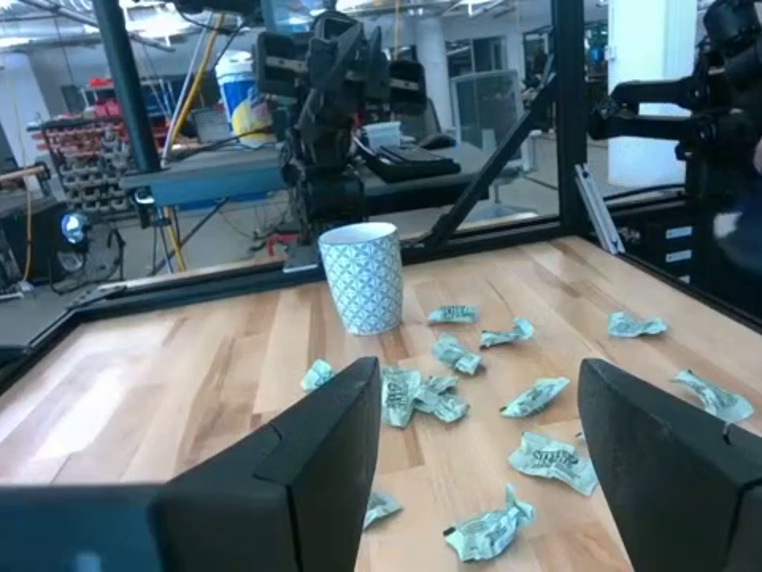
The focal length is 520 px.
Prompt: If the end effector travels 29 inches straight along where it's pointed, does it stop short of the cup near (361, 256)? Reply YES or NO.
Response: NO

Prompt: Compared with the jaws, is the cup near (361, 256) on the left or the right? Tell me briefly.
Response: That's left.

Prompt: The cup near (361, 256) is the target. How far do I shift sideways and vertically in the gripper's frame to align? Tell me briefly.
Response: You'd move 3.2 inches left and 3.3 inches down.

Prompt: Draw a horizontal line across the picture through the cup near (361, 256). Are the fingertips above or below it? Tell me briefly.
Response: In the picture, the fingertips are below the cup near (361, 256).

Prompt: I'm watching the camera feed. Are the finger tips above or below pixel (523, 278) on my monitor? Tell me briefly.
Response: The finger tips appear below pixel (523, 278) in the image.

